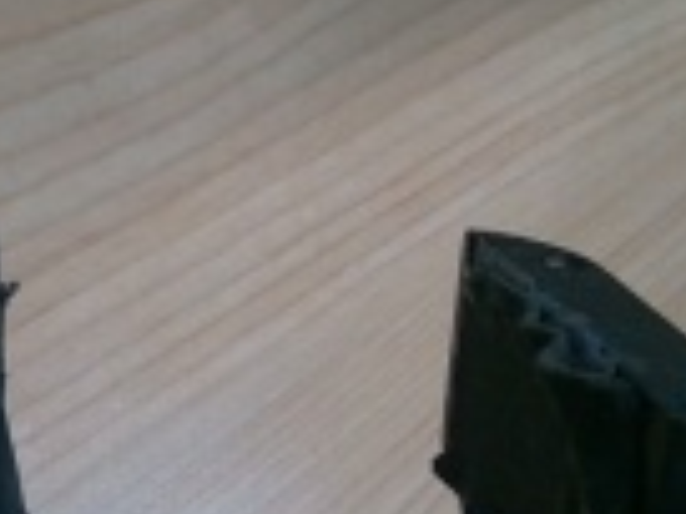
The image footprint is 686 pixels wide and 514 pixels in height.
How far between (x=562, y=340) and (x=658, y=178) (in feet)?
0.57

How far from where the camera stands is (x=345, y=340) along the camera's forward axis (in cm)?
18.9

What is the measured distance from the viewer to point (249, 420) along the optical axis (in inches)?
6.83

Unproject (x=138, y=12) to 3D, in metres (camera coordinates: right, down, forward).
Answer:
(-0.031, -0.037, 0.166)

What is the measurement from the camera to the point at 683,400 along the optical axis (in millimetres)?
81

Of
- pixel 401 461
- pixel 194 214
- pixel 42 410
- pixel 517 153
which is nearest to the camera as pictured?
pixel 42 410

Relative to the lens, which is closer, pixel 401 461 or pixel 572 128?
pixel 401 461

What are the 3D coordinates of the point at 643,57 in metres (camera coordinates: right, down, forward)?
(0.063, -0.043, 0.255)

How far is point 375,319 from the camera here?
0.19m

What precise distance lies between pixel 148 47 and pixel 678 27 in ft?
0.47

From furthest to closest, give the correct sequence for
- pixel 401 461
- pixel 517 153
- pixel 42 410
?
1. pixel 517 153
2. pixel 401 461
3. pixel 42 410

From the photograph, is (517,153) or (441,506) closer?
(441,506)

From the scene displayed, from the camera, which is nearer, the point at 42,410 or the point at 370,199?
the point at 42,410

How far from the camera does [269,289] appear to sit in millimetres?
179

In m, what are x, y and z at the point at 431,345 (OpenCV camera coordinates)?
(0.015, 0.016, 0.203)

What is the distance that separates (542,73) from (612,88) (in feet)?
0.08

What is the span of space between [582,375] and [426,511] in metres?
0.12

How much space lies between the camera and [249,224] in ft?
0.58

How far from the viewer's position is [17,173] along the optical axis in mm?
149

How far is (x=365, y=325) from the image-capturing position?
19.2 centimetres

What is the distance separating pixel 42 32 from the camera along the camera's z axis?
15.4cm

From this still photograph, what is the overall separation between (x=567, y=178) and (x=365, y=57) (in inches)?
2.26
